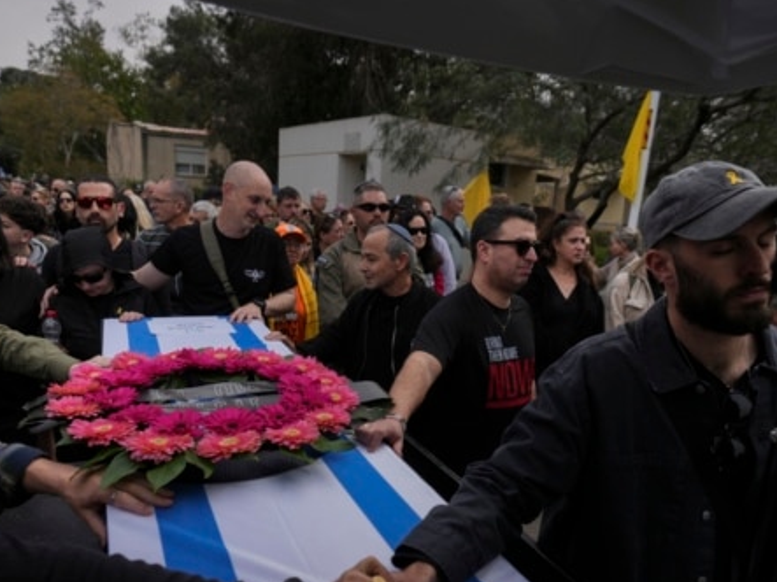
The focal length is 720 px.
Question: Where along the depth axis is the flower wreath, counting from the camera (centimetres)? Roughly is fine.
Answer: 140 cm

Question: Where along the depth axis is the gray baseball cap located at <705, 202>, counting from the camera (centimetres)? Roughly is fine.
Answer: 111 cm

Question: Where along the depth axis is the point at <565, 318>, counting from the camera (centimetres)? Roughly is fine.
Answer: 272 cm

Question: Where along the depth axis is the man in black t-shirt located at <470, 354>, counting from the camera (centimetres)? Roughly is fine.
Answer: 197 cm

Question: Where along the depth axis is the eyeglasses located at <732, 430>, counting from the camera (centimetres)? Roughly is fine.
Answer: 114 cm

Question: Where along the depth axis is the point at <735, 200>, counting from the camera (centimetres)? Roughly is fine.
Answer: 108 cm

